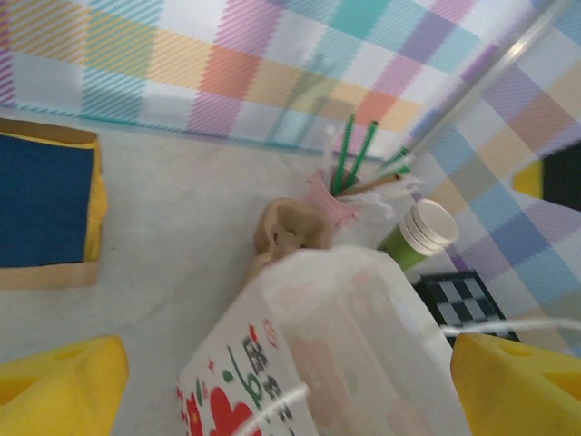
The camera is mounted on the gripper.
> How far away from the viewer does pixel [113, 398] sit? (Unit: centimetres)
9 centimetres
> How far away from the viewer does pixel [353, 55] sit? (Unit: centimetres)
67 centimetres
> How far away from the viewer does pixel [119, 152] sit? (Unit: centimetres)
56 centimetres
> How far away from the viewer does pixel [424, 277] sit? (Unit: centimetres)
66 centimetres
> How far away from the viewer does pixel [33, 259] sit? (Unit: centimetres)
36 centimetres
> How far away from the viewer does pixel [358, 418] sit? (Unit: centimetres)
32 centimetres
